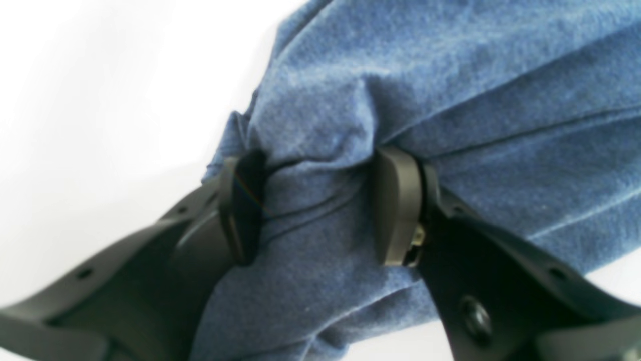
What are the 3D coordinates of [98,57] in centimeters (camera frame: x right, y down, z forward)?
(-9.8, -5.4, 11.5)

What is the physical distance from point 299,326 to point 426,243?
0.056 metres

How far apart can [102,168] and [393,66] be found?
0.135 m

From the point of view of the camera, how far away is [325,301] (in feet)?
0.325

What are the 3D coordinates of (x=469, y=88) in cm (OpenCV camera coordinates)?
(5.1, -3.3, 9.6)

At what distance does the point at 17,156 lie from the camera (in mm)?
125

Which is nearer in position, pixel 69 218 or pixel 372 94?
pixel 372 94

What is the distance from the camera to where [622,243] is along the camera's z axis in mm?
108

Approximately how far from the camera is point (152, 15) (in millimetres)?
111

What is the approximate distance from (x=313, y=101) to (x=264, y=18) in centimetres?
4.9

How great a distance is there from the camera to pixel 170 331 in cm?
7.0

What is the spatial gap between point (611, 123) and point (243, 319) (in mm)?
160

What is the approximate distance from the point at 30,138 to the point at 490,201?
20.3 centimetres

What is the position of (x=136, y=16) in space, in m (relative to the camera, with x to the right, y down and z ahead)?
(-0.079, -0.069, 0.111)

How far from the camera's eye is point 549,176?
10.4 centimetres

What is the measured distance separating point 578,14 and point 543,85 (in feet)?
0.091

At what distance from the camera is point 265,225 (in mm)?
101

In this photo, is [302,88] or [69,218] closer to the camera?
[302,88]

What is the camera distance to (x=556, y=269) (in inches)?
2.19

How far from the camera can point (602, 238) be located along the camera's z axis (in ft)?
0.355
